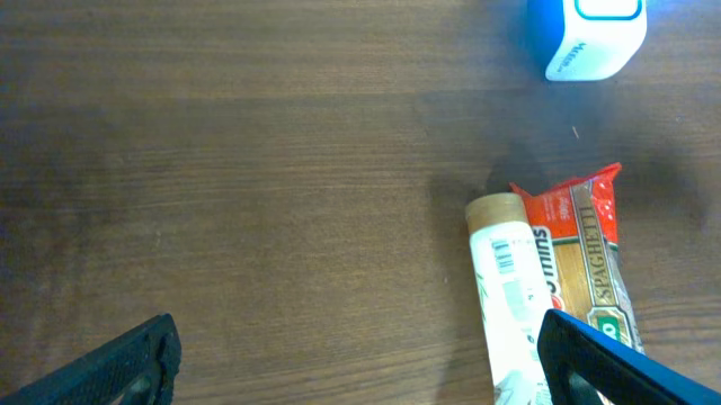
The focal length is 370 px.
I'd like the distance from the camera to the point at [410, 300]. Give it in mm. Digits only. 303
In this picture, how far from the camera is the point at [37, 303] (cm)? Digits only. 28
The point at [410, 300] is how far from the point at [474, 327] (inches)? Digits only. 2
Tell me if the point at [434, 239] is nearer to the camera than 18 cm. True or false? False
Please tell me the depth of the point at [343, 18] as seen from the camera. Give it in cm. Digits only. 41
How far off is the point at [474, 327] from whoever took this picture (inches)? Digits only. 12
